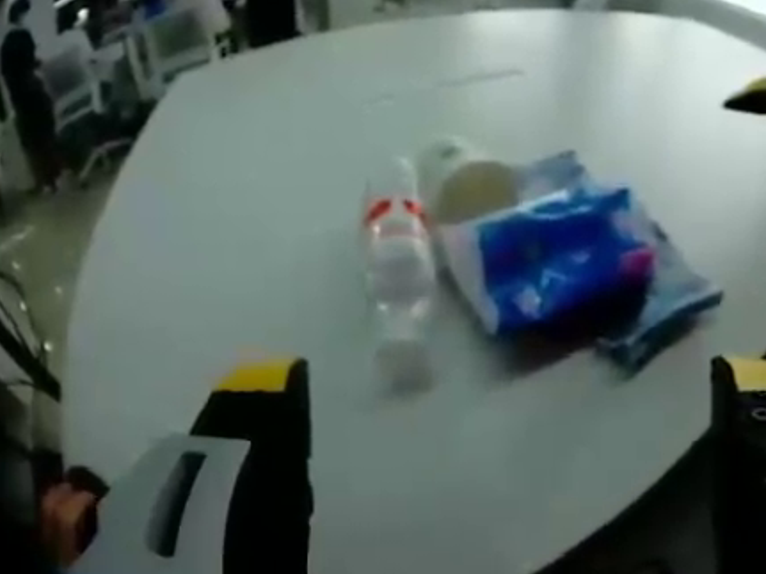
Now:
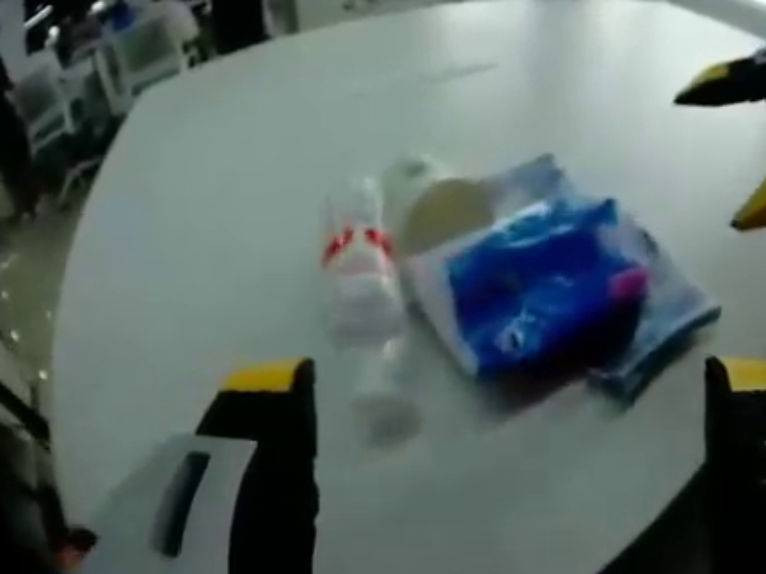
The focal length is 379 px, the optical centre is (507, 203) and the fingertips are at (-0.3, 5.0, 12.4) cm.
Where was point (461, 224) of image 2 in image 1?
[489, 203]
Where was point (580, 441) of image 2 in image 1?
[586, 405]
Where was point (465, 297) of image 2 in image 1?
[492, 259]
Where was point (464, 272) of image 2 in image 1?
[494, 237]
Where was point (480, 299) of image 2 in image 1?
[505, 263]
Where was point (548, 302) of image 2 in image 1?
[565, 272]
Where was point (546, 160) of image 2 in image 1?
[568, 156]
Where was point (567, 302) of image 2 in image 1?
[582, 273]
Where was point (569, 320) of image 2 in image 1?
[583, 289]
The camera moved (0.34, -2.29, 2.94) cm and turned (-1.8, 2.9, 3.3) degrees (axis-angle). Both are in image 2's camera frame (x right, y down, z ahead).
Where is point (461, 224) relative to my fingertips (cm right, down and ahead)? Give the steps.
Same point in image 1: (489, 203)
Lens distortion: small
Corrected for the turn = (489, 203) rotated by (1.8, -2.9, -3.3) degrees = (469, 193)
Parallax in y = 193 - 224 = -31 px
Pixels from centre = 193 - 203 = -10 px
Depth = (focal length × move down - pixels from centre × move ahead) / parallax = (379 × (-2.29) - (-10) × 2.94) / (-31) = (-867.91 - (-29.4)) / (-31) = -838.51 / (-31) = 27.0 cm
Right of the camera = (x - centre x) × depth / focal length = (461 - 507) × 27.0 / 379 = -3.3 cm
Down from the camera = (y - centre y) × depth / focal length = (224 - 203) × 27.0 / 379 = 1.5 cm
From the fingertips = (right, down, depth) - fingertips = (-3.3, 1.5, 27.0) - (-0.3, 5.0, 12.4) = (-3.0, -3.5, 14.6) cm
Between the fingers? no
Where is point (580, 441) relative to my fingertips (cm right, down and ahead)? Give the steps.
Same point in image 1: (586, 405)
Lens distortion: too large to triangulate
Depth ≈ 18.5 cm
Right of the camera ≈ 4.2 cm
Down from the camera ≈ 13.8 cm
From the fingertips = (right, down, depth) - fingertips = (4.2, 13.8, 18.5) - (-0.3, 5.0, 12.4) = (4.5, 8.8, 6.1) cm
Between the fingers? no
